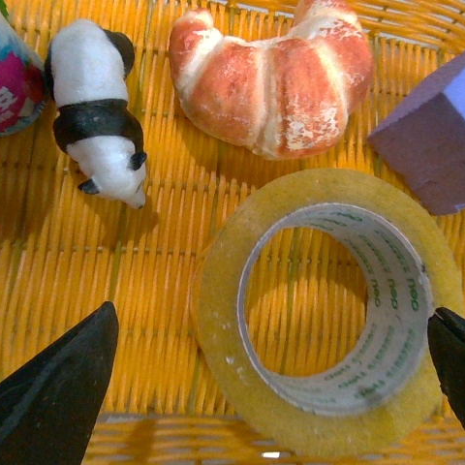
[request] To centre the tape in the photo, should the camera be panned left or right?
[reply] right
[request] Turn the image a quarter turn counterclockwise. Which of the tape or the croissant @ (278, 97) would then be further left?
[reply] the croissant
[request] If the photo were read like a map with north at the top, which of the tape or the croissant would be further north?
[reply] the croissant
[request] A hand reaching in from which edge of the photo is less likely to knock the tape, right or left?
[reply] left
